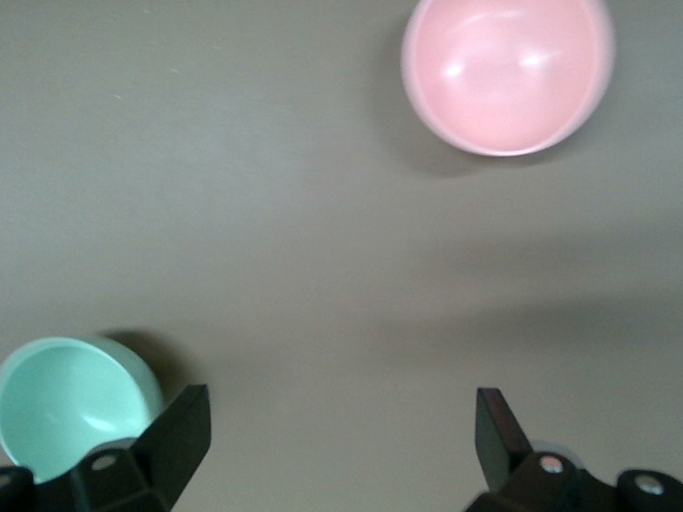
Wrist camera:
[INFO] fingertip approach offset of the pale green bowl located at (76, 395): 226 mm.
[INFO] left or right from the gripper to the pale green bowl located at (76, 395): Left.
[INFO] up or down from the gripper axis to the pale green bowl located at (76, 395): Down.
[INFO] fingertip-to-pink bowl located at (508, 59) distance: 291 mm.
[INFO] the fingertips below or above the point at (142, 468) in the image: Above.
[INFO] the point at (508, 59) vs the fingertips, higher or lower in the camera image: Higher.
